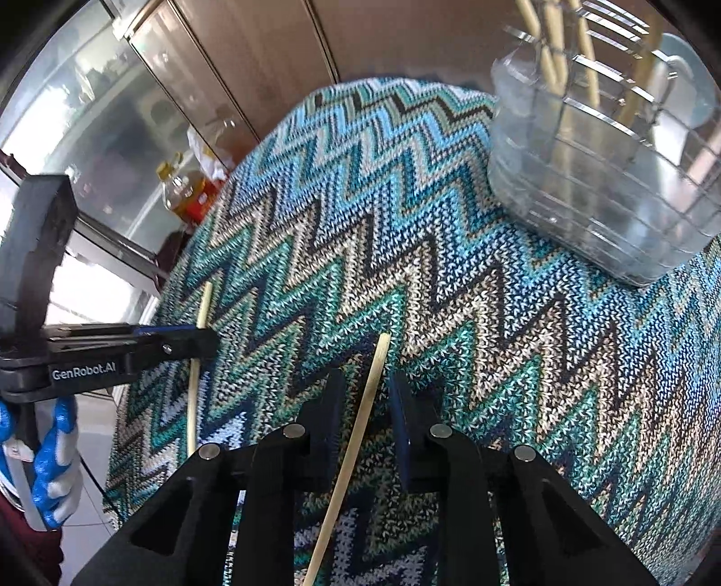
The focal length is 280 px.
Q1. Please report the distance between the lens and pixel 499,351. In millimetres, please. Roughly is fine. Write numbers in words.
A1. one hundred twenty-six millimetres

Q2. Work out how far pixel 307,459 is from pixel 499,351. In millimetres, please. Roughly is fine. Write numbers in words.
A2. one hundred three millimetres

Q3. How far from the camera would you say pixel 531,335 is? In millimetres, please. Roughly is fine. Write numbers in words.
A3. one hundred twenty-five millimetres

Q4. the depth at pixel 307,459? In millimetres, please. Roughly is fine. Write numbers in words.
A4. seventy-one millimetres

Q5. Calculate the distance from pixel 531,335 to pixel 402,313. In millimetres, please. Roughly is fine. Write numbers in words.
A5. sixty-nine millimetres

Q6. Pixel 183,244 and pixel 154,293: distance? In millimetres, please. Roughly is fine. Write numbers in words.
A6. two hundred forty-two millimetres

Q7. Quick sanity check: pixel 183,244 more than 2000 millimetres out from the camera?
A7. nope

